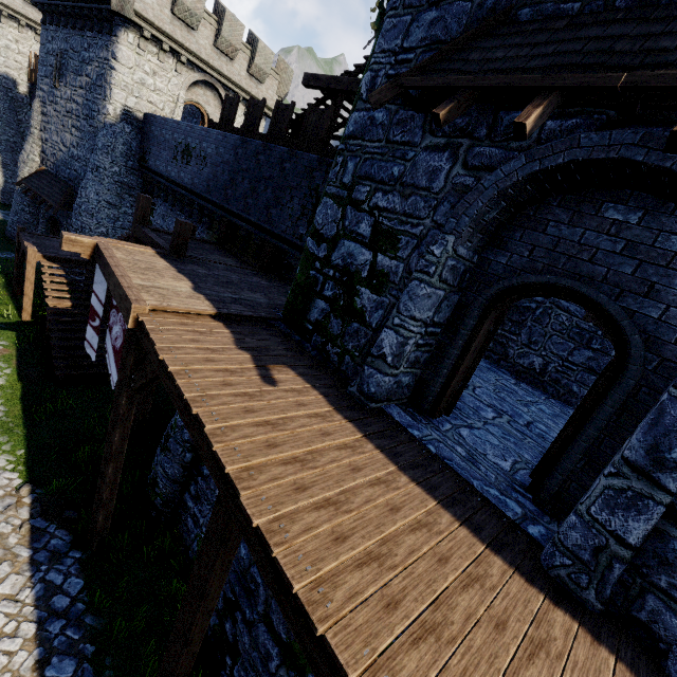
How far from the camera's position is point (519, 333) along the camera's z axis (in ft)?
38.0

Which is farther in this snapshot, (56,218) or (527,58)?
(56,218)

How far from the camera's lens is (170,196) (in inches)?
687

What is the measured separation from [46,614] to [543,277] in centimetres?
1034

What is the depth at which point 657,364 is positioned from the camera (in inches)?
156

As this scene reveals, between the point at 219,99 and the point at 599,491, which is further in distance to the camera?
the point at 219,99

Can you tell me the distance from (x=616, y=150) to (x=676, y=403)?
262cm

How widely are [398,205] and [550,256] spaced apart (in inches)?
94.7

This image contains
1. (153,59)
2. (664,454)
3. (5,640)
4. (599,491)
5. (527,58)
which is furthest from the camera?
(153,59)

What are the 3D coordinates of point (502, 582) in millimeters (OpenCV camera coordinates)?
(1623, 2406, 3340)

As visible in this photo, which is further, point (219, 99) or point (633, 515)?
point (219, 99)

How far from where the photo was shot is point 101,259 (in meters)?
7.47

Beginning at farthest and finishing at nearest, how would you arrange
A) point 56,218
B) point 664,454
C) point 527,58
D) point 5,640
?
point 56,218
point 5,640
point 527,58
point 664,454

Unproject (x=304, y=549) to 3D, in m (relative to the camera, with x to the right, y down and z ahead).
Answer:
(-0.29, 1.79, 2.87)

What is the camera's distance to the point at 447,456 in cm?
502

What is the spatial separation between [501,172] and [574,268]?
5.28 feet

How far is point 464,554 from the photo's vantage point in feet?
11.4

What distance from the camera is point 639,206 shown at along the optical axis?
13.5ft

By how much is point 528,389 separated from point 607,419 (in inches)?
269

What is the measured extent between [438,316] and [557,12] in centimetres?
398

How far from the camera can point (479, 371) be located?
1030 centimetres

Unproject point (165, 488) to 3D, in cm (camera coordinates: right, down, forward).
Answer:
(-435, 377, 852)

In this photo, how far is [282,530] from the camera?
2961 millimetres
